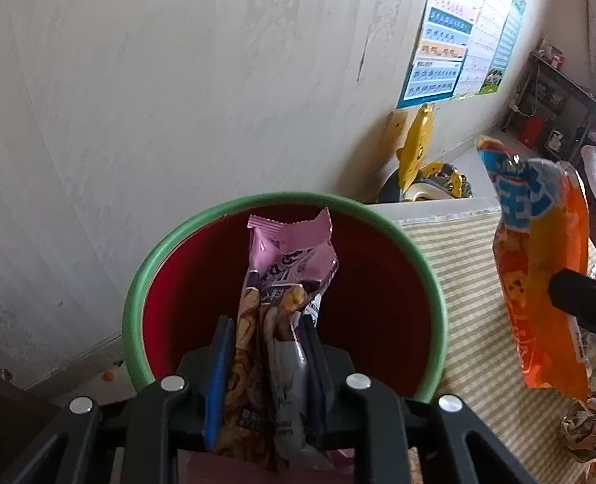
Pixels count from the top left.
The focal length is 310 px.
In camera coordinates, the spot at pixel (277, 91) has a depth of 16.4 inches.
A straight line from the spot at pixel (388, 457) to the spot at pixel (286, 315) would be 2.7 inches long.
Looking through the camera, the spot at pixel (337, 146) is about 24.6 inches away.
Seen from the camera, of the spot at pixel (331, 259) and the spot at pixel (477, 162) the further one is the spot at pixel (477, 162).
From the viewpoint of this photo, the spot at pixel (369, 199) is 37.0 inches away.
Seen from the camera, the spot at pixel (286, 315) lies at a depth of 4.4 inches.
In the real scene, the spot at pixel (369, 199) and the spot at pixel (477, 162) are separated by 38.6 inches, point to point.
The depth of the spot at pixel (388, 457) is 2.0 inches.
